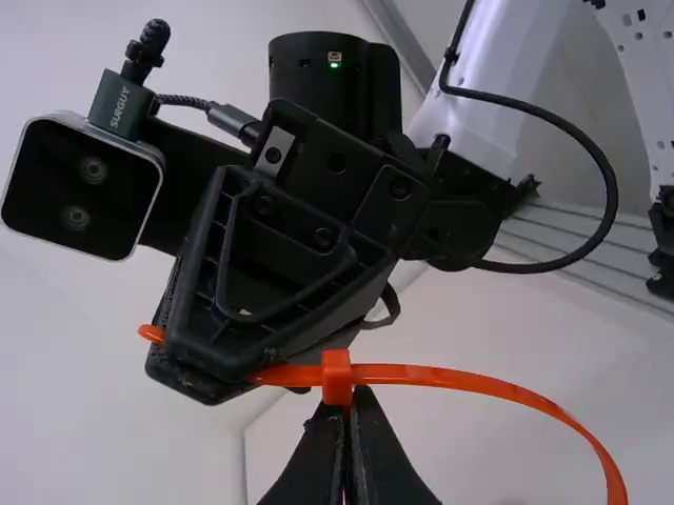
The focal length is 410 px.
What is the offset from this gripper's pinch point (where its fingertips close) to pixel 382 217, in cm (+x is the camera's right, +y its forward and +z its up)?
(1.2, 4.6, 4.8)

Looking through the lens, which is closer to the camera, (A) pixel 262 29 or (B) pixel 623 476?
(B) pixel 623 476

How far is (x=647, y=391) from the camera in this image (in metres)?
0.451

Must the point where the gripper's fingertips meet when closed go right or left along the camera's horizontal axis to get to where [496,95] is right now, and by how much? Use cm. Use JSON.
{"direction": "right", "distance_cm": 8.9}

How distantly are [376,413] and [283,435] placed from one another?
82.7cm

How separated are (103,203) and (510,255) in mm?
739

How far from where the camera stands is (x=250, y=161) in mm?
158

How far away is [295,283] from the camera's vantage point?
13.3cm

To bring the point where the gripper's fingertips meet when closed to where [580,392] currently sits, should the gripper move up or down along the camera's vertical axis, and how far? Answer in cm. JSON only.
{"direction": "down", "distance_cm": 13.2}

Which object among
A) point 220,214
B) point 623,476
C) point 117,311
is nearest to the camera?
point 220,214

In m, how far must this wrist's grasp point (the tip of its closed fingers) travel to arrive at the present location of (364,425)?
0.025

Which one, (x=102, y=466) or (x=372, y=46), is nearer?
(x=372, y=46)

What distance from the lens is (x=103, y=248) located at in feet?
0.504

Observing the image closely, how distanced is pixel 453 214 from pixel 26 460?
0.574 meters

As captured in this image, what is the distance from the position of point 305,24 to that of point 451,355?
638 millimetres

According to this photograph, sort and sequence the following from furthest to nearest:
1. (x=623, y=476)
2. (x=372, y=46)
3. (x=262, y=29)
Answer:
(x=262, y=29) → (x=623, y=476) → (x=372, y=46)

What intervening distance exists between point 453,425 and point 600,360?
21.2 centimetres

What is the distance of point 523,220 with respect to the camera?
2.565 ft

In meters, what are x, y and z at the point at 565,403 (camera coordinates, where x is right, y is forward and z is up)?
(0.268, 0.499, -0.180)

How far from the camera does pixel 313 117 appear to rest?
0.150 meters

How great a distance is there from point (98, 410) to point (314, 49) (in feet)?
2.160

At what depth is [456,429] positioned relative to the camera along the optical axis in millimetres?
574

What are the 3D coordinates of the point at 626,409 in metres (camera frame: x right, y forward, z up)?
(0.310, 0.451, -0.170)

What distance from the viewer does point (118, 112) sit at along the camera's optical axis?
144mm

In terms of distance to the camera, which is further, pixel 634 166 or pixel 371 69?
pixel 634 166

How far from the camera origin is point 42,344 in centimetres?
63.7

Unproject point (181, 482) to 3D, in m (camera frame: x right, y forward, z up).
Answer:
(-0.267, 0.660, -0.366)
